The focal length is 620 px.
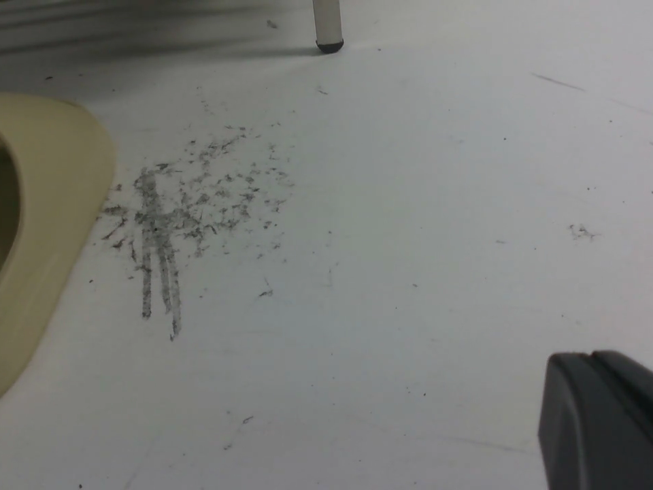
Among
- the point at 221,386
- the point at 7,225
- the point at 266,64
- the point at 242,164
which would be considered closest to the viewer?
the point at 221,386

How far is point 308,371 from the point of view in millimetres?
273

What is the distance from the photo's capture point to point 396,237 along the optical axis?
330 mm

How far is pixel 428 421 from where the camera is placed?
0.814 ft

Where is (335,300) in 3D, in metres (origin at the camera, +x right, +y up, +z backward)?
(0.005, -0.027, -0.302)

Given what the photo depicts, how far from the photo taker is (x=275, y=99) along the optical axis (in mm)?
450

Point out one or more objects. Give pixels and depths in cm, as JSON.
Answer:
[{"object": "rack leg", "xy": [327, 28], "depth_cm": 48.3}]

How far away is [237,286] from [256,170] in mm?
100

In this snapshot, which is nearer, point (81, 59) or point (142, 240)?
point (142, 240)

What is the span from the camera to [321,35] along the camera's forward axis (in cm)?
48.6

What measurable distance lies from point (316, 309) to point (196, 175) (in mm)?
142

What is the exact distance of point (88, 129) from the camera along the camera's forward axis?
38.8 centimetres

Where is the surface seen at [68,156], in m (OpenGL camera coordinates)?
(-0.146, 0.050, -0.351)

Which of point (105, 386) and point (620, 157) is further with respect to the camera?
point (620, 157)

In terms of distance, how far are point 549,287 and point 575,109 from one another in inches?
6.28

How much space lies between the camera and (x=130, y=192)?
38.5 cm

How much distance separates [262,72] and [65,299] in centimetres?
24.4

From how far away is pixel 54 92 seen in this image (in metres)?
0.496
